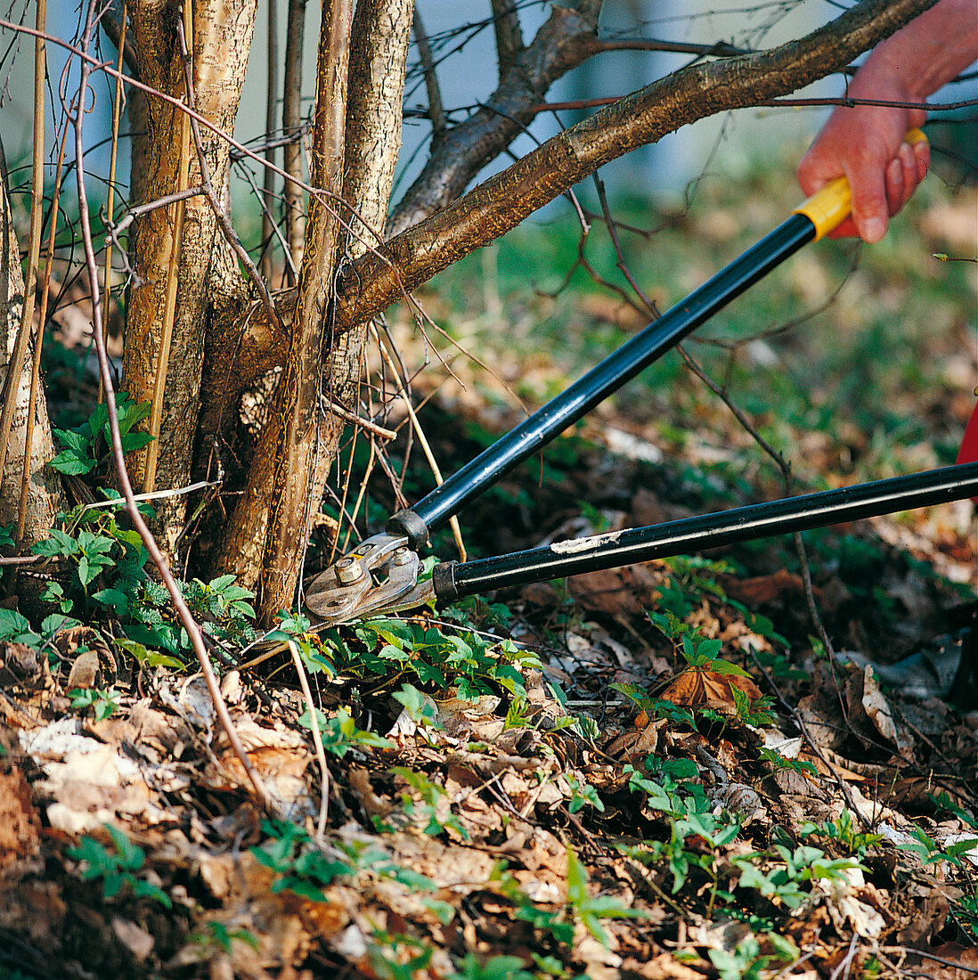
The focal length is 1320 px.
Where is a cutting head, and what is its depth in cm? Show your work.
Pixel: (369, 581)
Endpoints: (305, 604), (420, 562)
Span in pixels = sqrt((420 - 305)^2 + (604 - 562)^2) = 122 px
Physical span: about 8.5 cm
Distance from the camera = focal length * physical span / span in pixels = 1320 * 8.5 / 122 = 92.0 cm
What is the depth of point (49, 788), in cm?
80.8
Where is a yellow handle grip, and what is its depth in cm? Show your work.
Pixel: (838, 198)
Endpoints: (810, 221), (921, 130)
Span in pixels = sqrt((921 - 810)^2 + (221 - 130)^2) = 144 px
Physical span: about 11.7 cm
Distance from the camera = focal length * physical span / span in pixels = 1320 * 11.7 / 144 = 107.2 cm
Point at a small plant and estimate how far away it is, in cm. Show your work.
Pixel: (680, 822)
Endpoints: (653, 755), (712, 904)
Span in pixels = sqrt((712 - 653)^2 + (904 - 755)^2) = 160 px
Physical span: about 10.7 cm
Distance from the camera = focal length * physical span / span in pixels = 1320 * 10.7 / 160 = 88.3 cm
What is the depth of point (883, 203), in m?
1.079
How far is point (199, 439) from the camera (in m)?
0.991
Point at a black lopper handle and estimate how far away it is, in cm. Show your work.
Pixel: (602, 380)
Endpoints: (393, 533), (810, 218)
Span in pixels = sqrt((810 - 393)^2 + (533 - 218)^2) = 523 px
Physical span: about 39.5 cm
Distance from the camera = focal length * physical span / span in pixels = 1320 * 39.5 / 523 = 99.7 cm
